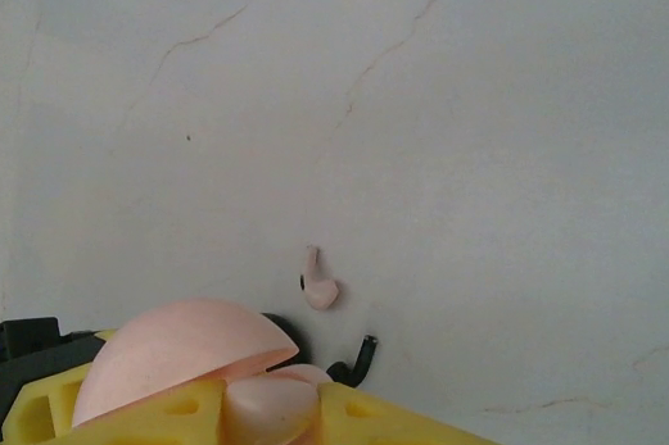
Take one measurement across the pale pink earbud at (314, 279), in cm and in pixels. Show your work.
Physical span ≈ 2.6 cm
Edge pixels: (305, 261), (329, 307)
Span in the image = √((329 − 305)² + (307 − 261)²) = 52 px
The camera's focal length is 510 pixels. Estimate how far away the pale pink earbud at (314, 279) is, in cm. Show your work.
Depth = focal length × physical span / span in the image = 510 × 2.6 / 52 = 25.5 cm
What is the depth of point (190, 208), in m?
0.32
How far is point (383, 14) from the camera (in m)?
0.25
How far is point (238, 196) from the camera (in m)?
0.29
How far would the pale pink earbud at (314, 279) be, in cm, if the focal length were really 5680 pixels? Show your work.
Depth = focal length × physical span / span in the image = 5680 × 2.6 / 52 = 284.0 cm
